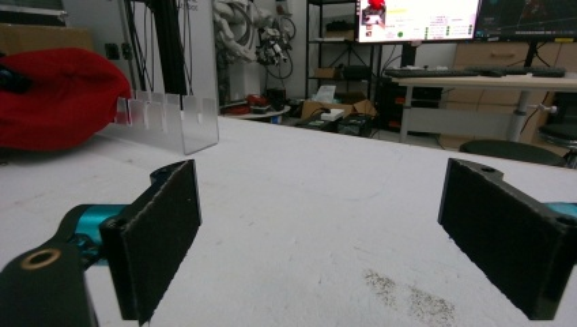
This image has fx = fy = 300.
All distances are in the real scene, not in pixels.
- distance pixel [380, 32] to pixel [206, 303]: 1.79 metres
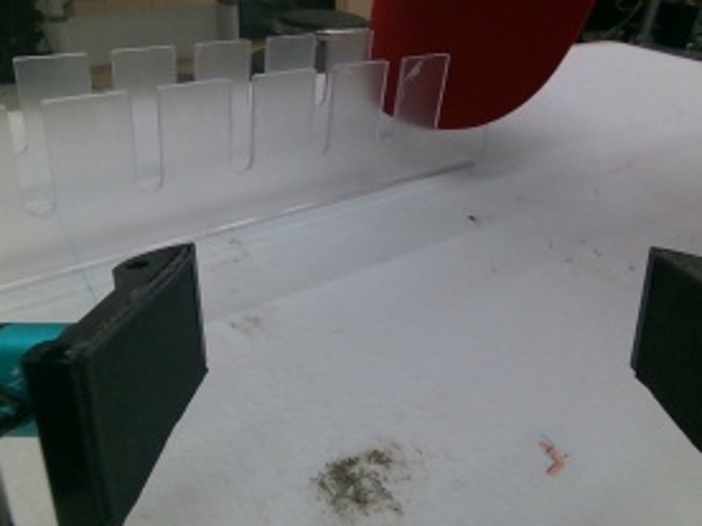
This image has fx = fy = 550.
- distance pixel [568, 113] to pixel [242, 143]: 0.32 metres
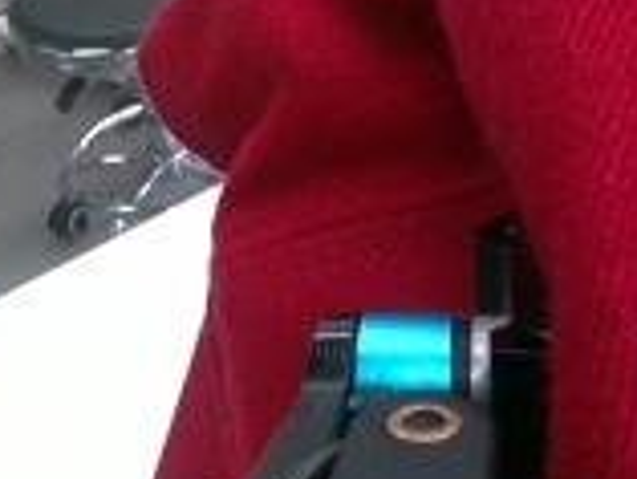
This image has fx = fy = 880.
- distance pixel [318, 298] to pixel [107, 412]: 0.29 metres
